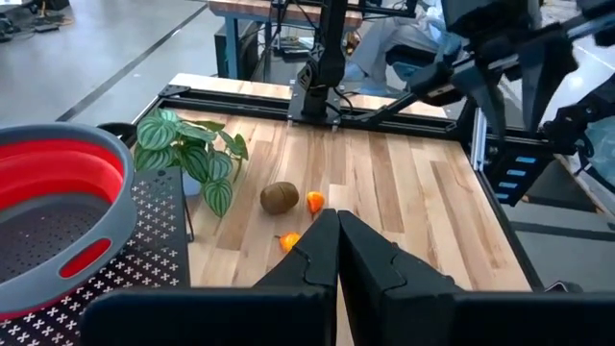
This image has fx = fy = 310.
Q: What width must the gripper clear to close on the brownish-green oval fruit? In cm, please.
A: 6.5 cm.
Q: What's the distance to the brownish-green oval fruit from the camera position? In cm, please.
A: 51.7 cm.
